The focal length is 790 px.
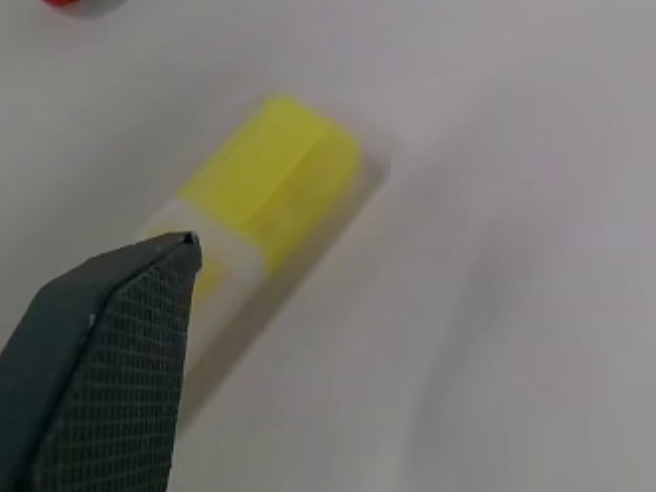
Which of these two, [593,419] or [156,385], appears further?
[593,419]

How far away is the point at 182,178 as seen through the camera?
183mm

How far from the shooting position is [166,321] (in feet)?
0.296

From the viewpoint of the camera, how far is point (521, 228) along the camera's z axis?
177 millimetres

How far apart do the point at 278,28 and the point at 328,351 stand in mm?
91

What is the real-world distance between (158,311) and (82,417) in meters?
0.021

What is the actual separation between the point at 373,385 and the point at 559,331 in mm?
41

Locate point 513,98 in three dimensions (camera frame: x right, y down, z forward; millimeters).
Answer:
(47, -37, 195)

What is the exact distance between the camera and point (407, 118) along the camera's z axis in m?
0.192

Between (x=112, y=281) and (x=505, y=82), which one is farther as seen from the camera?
(x=505, y=82)

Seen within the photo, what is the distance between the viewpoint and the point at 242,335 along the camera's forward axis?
0.539 feet

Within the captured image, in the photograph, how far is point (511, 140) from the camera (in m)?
0.189

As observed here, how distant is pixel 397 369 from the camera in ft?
0.530

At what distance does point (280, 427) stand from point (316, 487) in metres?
0.014

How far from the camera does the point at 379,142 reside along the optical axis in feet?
0.618

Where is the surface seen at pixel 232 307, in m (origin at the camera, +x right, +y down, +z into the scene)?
(-0.019, 0.013, 0.164)

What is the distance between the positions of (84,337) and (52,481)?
0.042 ft

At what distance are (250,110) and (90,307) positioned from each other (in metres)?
0.125

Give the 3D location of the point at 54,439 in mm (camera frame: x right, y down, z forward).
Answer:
(-21, 15, 63)

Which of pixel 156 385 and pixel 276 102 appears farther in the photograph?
pixel 276 102

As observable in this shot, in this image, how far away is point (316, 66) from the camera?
0.200 metres
